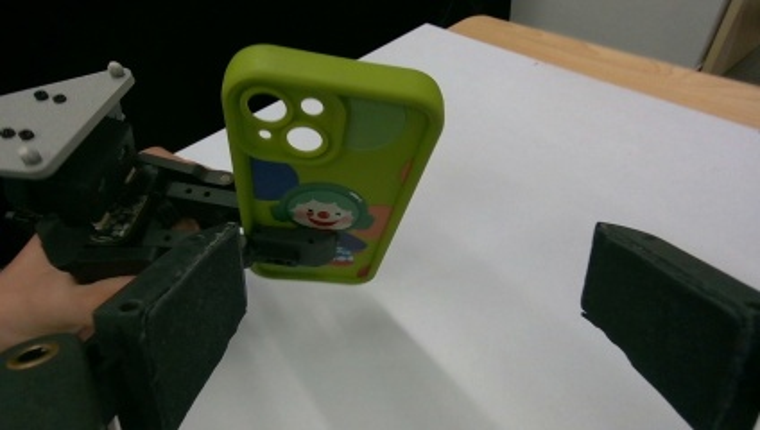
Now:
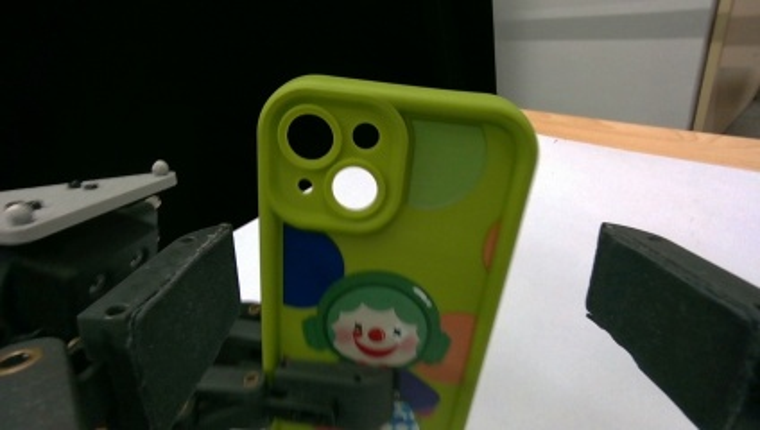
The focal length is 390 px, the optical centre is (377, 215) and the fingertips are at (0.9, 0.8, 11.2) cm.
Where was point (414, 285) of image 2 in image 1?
[350, 191]
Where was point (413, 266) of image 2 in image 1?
[349, 181]
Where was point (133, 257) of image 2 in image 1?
[119, 153]
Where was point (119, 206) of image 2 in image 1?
[97, 123]
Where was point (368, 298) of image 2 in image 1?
[317, 196]
